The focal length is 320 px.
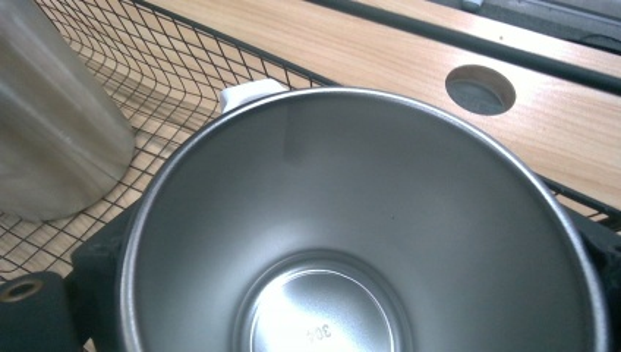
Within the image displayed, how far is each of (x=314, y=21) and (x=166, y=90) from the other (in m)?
0.137

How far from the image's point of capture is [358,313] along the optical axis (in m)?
0.108

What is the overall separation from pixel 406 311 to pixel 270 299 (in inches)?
1.79

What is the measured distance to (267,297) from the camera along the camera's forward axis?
4.34 inches

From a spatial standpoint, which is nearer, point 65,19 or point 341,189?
point 341,189

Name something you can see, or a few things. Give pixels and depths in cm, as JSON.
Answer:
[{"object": "tumbler", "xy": [51, 132], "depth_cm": 15.1}]

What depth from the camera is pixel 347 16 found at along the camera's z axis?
10.98 inches

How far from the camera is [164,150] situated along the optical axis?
0.691 ft

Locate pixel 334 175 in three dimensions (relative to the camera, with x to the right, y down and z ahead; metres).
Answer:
(0.007, 0.000, 0.096)

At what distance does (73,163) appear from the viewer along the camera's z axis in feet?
0.548

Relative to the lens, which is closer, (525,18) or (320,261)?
(320,261)

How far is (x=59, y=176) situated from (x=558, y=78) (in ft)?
1.106

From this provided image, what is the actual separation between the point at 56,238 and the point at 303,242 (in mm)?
162

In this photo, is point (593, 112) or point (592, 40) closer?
point (593, 112)

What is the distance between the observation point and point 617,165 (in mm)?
201

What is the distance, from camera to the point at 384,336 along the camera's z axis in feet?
0.341

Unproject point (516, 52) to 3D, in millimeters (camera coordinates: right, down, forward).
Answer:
(167, -100, 256)

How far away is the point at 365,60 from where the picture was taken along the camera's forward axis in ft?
0.826
